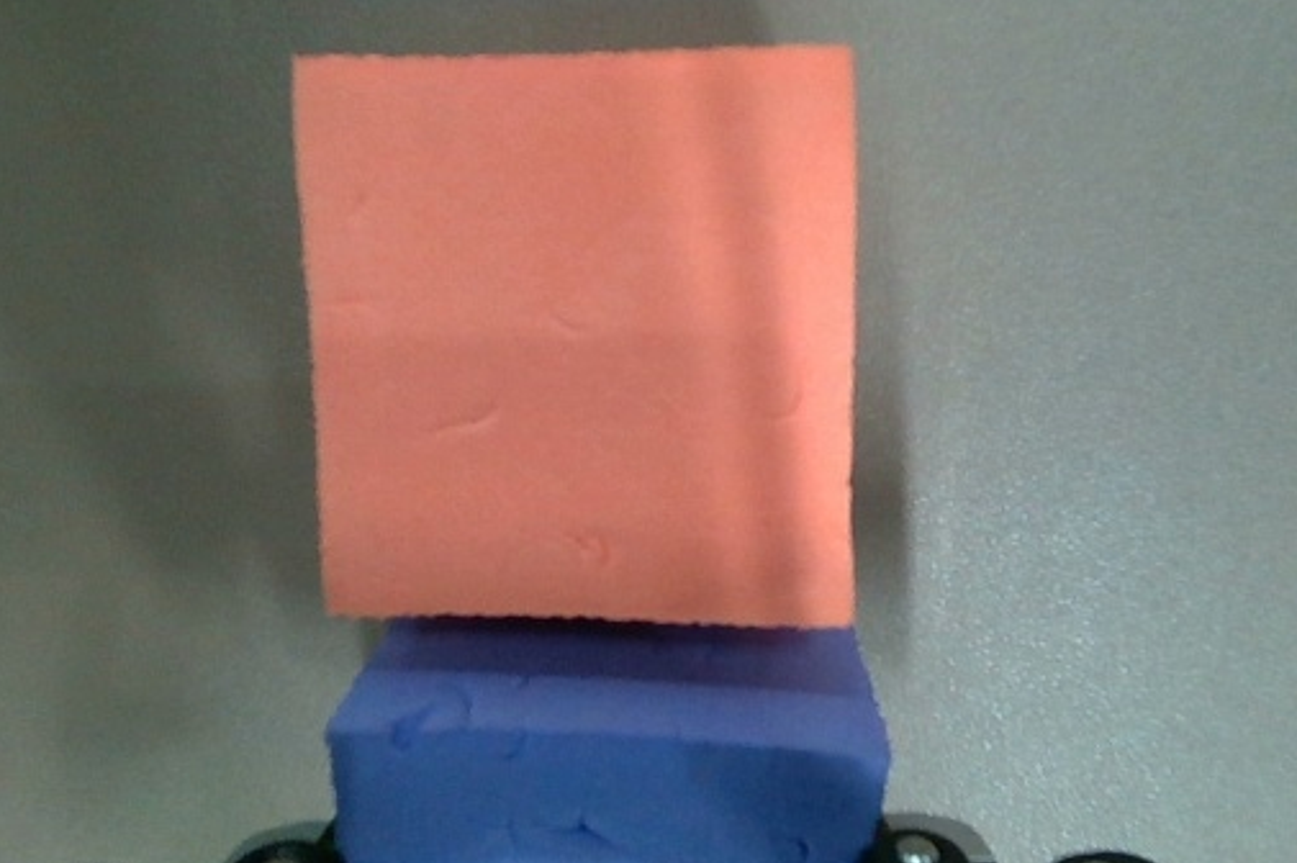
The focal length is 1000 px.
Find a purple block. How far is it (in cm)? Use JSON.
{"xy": [607, 812], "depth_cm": 10.5}
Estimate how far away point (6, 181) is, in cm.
17.0
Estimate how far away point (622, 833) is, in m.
0.106
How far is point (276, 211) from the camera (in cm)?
16.7
